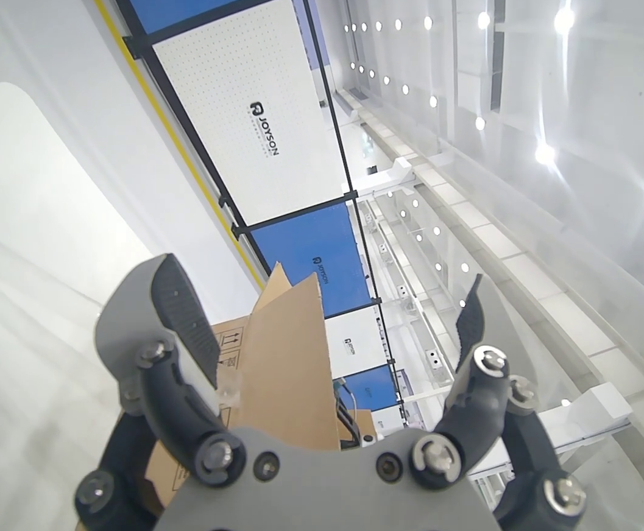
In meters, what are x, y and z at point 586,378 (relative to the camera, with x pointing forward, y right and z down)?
(4.188, 4.084, 1.762)

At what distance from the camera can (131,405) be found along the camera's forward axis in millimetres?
80

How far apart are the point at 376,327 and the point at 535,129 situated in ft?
13.836

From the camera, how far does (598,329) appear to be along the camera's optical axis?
4176 mm

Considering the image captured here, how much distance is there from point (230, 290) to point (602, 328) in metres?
5.429

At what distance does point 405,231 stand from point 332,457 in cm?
862.0

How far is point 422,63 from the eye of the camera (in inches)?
245.68

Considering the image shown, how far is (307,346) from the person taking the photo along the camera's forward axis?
11.64 inches

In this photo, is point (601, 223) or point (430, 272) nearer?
point (601, 223)

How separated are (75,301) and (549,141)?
19.539 ft

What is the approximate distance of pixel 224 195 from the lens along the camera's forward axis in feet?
7.973

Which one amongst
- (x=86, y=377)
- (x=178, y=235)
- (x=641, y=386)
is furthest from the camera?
(x=641, y=386)

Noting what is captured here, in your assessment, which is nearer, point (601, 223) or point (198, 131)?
point (198, 131)

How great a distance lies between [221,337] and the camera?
364mm

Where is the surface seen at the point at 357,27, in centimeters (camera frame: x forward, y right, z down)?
(764.2, 95.0, -654.3)

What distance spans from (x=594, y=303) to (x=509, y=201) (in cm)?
227.8

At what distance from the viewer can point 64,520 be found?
0.820 feet

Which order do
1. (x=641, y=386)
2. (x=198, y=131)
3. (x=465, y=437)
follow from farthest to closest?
(x=641, y=386)
(x=198, y=131)
(x=465, y=437)

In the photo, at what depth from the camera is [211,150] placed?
7.179 ft

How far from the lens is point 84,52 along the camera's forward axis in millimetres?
1317

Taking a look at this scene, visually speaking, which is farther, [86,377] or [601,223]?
[601,223]

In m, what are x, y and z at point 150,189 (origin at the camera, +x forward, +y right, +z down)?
(1.579, -0.940, -0.418)

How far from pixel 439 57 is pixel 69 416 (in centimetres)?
755.4
